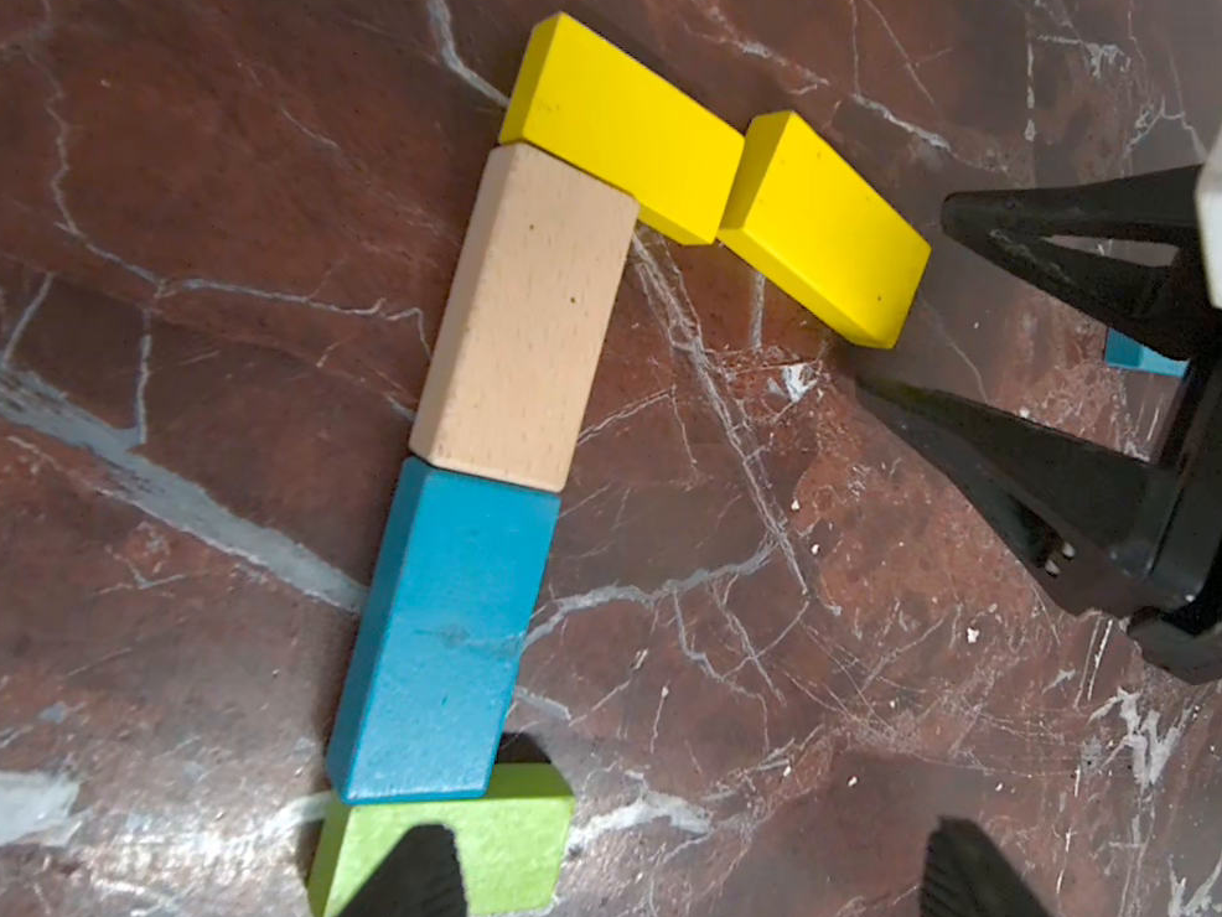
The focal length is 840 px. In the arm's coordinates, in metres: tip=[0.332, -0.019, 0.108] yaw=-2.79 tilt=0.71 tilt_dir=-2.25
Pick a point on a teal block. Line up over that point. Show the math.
Teal block: pixel (441, 635)
Where the gripper would land: (444, 631)
Offset right in the image ≈ 0.000 m
Offset up in the image ≈ -0.001 m
Image right, in the arm's axes = (cos(yaw), sin(yaw)) = (cos(-2.79), sin(-2.79)) = (-0.939, -0.344)
Image up, in the arm's axes = (-sin(yaw), cos(yaw)) = (0.344, -0.939)
Move = offset right × image right + offset up × image up = 0.000 × (-0.939, -0.344) + (-0.001) × (0.344, -0.939) = (0.000, 0.001) m
Goal = tip + move = (0.332, -0.019) + (0.000, 0.001) = (0.332, -0.018) m
Distance to move = √(0.000² + 0.001²) = 0.001 m
Lined up to begin with (within 0.02 m)? 0.001 < 0.02, so yes
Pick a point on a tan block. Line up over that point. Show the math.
Tan block: pixel (527, 325)
Where the gripper would land: (444, 631)
Offset right in the image ≈ 0.018 m
Offset up in the image ≈ 0.054 m
Image right, in the arm's axes = (cos(yaw), sin(yaw)) = (cos(-2.79), sin(-2.79)) = (-0.939, -0.344)
Image up, in the arm's axes = (-sin(yaw), cos(yaw)) = (0.344, -0.939)
Move = offset right × image right + offset up × image up = 0.018 × (-0.939, -0.344) + 0.054 × (0.344, -0.939) = (0.002, -0.057) m
Goal = tip + move = (0.332, -0.019) + (0.002, -0.057) = (0.334, -0.076) m
Distance to move = √(0.002² + (-0.057)²) = 0.057 m
Lined up to begin with (within 0.02 m)? 0.057 ≥ 0.02, so no
